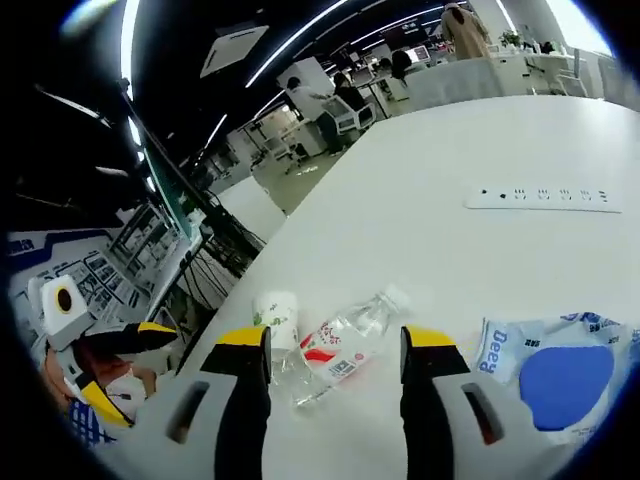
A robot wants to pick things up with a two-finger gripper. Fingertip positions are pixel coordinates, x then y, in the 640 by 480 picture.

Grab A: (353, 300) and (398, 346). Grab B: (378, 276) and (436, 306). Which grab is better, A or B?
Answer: A

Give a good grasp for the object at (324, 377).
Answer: [[353, 304], [380, 368]]

